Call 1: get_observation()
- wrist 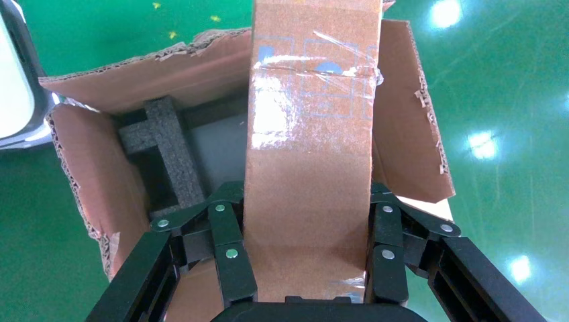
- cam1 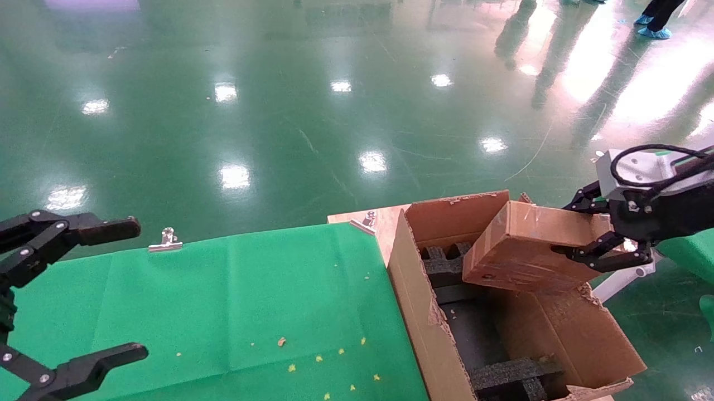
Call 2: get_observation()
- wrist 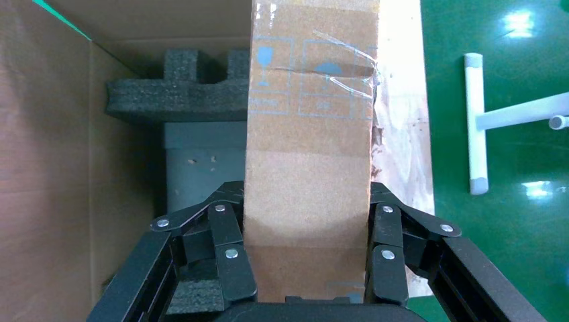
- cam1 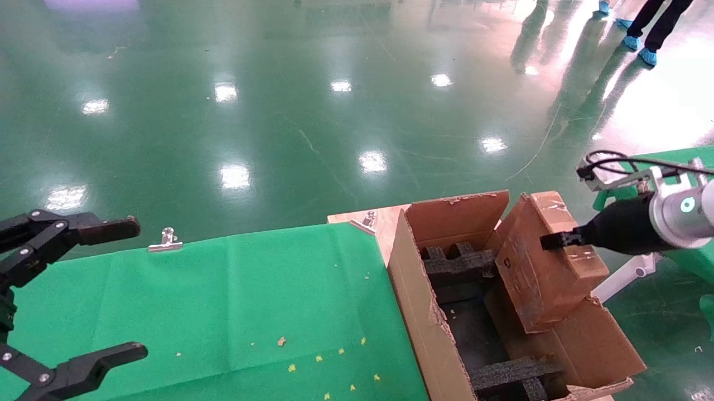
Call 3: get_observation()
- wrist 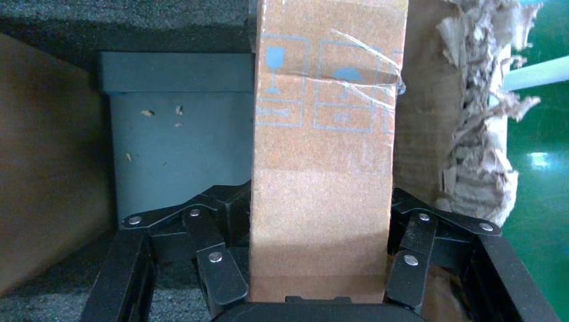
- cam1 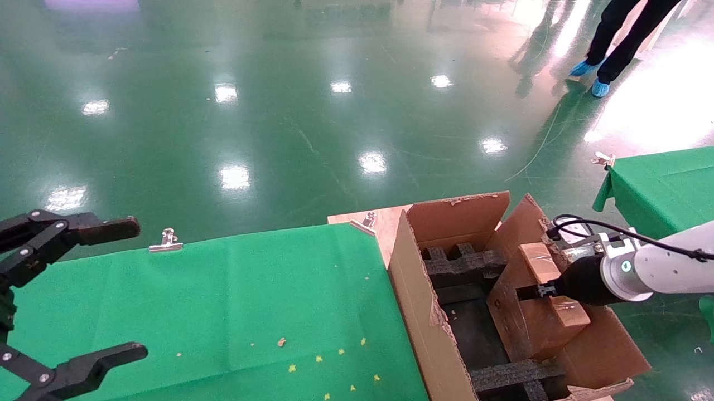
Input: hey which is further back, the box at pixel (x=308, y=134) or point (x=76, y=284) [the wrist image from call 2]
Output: point (x=76, y=284)
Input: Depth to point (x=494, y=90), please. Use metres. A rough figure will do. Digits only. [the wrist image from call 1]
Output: 0.63
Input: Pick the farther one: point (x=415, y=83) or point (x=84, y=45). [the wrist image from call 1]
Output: point (x=84, y=45)
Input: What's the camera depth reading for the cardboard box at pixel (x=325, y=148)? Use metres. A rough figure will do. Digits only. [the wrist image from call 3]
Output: 0.11
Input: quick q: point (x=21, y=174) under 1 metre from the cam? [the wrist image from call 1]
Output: yes
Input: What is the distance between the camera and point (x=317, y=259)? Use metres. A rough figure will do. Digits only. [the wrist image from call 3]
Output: 0.11
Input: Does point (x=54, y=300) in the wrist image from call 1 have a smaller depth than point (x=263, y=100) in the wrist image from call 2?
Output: no
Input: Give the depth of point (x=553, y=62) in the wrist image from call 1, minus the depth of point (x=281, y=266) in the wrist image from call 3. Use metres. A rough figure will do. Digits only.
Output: 0.54
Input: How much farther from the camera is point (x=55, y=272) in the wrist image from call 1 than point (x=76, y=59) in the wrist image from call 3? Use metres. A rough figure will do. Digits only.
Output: 0.23
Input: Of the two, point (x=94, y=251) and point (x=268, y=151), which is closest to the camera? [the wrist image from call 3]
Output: point (x=268, y=151)
